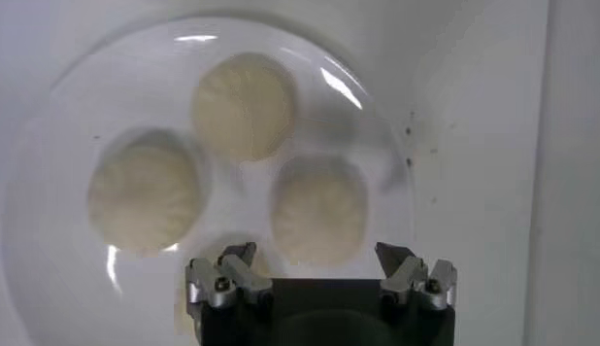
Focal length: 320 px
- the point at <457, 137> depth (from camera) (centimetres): 29.9
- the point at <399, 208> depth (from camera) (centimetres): 28.6
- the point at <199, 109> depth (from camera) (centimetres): 24.7
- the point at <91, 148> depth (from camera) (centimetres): 23.7
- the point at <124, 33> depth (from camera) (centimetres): 24.5
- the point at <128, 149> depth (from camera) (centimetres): 24.2
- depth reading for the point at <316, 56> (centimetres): 25.1
